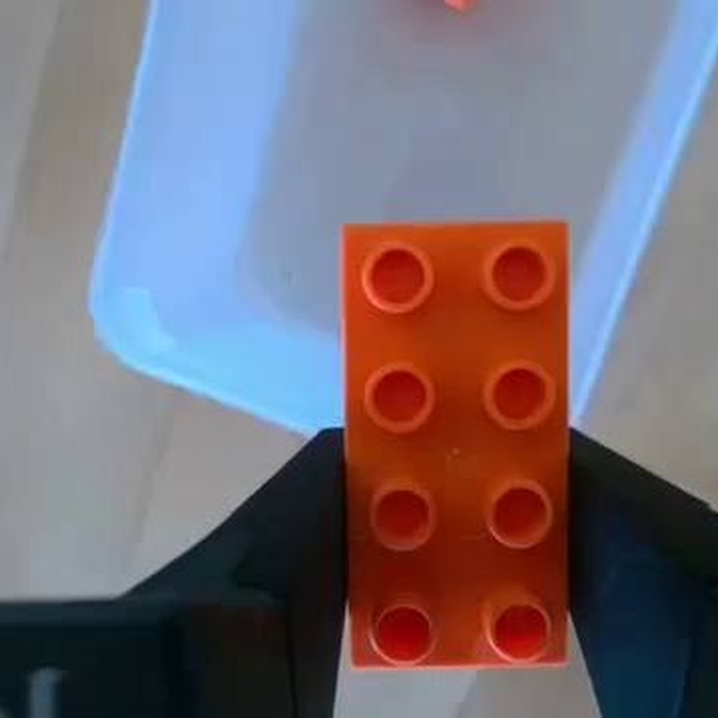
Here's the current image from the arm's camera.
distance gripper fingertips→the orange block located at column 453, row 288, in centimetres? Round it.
About 3 centimetres.
